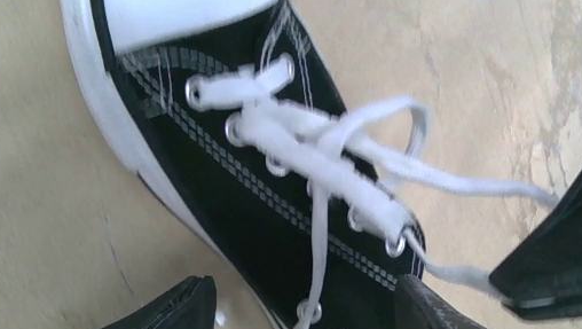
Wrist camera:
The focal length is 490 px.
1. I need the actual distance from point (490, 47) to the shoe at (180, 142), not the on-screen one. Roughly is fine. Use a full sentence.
Taking depth into account, point (490, 47) and the shoe at (180, 142) are 25cm apart.
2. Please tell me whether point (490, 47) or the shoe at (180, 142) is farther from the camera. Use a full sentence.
Checking point (490, 47) against the shoe at (180, 142), the farther from the camera turns out to be point (490, 47).
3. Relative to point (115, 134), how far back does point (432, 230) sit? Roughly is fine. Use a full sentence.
Seen from the camera, point (432, 230) lies further off than point (115, 134) by about 10cm.
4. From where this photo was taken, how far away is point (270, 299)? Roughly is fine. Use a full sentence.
Point (270, 299) lies at roughly 17cm from the camera.
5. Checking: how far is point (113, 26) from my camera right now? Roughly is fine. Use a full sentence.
The camera depth at point (113, 26) is 15cm.
